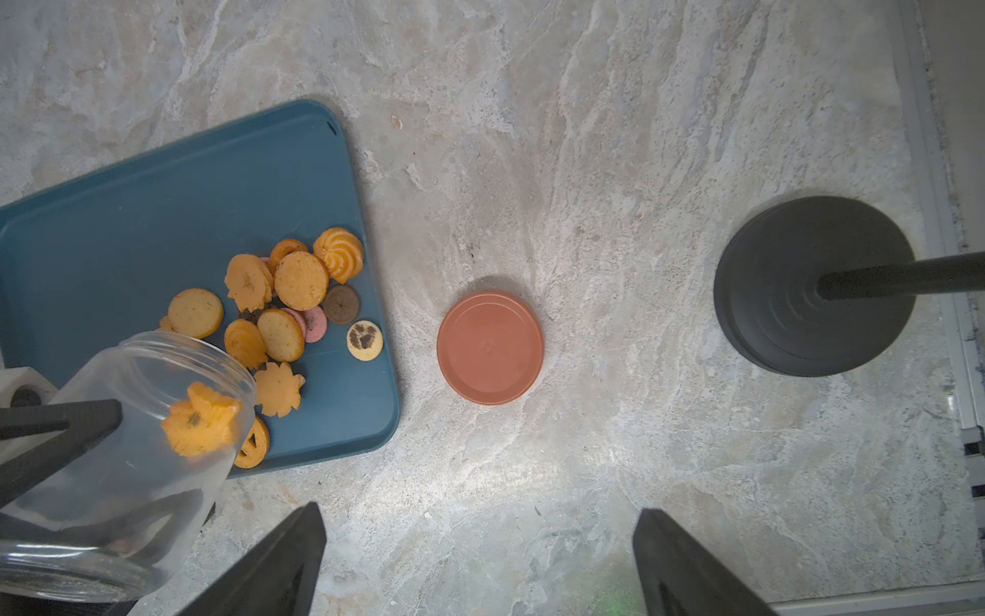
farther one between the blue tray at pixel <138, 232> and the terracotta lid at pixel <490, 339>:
blue tray
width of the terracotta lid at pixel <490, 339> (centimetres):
8
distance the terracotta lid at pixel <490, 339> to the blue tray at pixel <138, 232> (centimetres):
33
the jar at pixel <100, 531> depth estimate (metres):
0.15
